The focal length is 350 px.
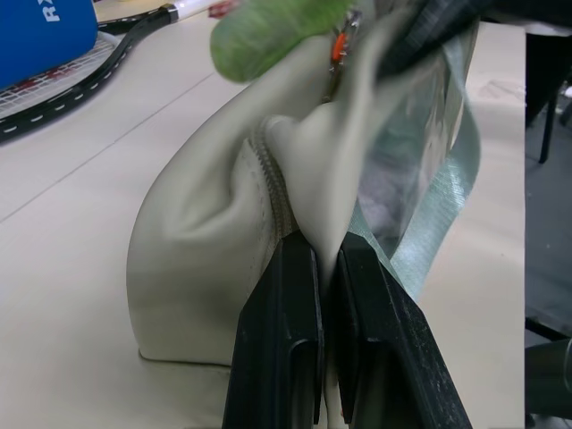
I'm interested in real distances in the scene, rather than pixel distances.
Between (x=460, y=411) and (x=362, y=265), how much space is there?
1.12 inches

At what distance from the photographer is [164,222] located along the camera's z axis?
3.72 inches

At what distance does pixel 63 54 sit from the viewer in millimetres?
433

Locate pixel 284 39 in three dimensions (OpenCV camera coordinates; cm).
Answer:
(-0.1, -6.4, 12.6)

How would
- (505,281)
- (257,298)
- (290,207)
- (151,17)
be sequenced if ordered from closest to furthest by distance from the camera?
(257,298) < (290,207) < (505,281) < (151,17)

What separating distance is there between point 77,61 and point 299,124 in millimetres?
489

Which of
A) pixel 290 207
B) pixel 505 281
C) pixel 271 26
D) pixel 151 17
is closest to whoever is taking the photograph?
pixel 290 207

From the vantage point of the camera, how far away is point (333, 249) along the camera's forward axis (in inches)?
3.00

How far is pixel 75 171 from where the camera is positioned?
0.316 m

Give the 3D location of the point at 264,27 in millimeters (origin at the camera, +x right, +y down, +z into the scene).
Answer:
(-8, -68, 125)

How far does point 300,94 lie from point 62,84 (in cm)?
41.7

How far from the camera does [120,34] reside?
543 mm

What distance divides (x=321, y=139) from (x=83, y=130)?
35.7 cm

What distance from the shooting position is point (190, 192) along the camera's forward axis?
0.320ft

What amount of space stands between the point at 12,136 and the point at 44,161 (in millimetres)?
56

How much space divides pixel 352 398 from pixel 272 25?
0.120 meters

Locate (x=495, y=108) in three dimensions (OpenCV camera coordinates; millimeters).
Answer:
(246, -127, 411)

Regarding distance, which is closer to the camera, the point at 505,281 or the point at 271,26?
the point at 271,26

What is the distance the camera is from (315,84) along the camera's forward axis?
0.407 feet

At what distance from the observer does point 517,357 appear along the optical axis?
0.661 ft

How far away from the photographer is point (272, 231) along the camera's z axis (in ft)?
0.310

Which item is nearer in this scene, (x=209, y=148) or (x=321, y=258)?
(x=321, y=258)

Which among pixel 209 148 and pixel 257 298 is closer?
pixel 257 298
